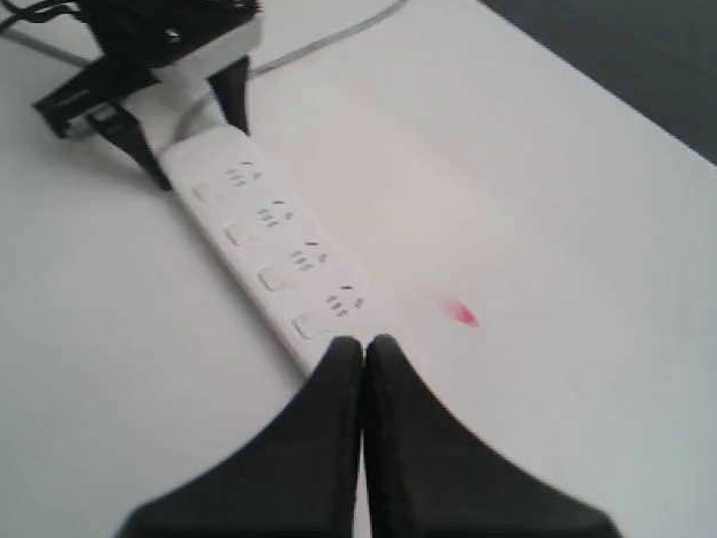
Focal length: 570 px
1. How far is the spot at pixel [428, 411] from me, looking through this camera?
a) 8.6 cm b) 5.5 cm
a) 8.6 cm
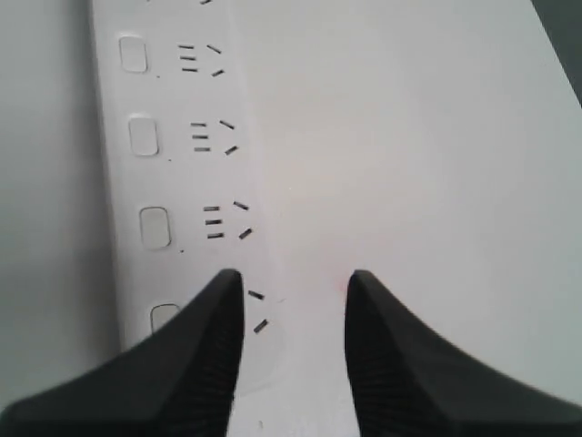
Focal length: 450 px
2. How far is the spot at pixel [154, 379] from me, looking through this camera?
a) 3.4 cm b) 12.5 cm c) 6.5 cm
c) 6.5 cm
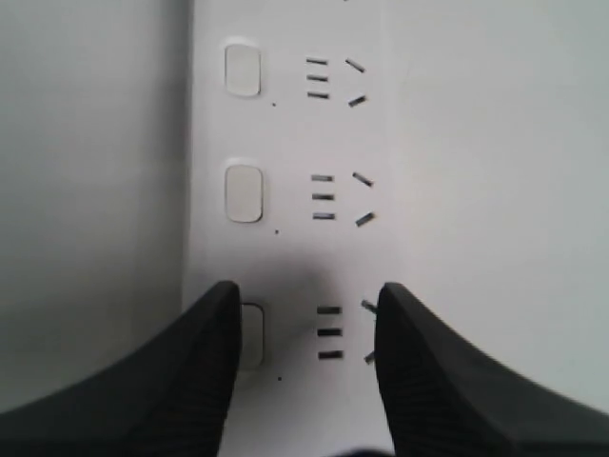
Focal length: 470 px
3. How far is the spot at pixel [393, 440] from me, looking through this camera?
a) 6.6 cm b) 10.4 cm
b) 10.4 cm
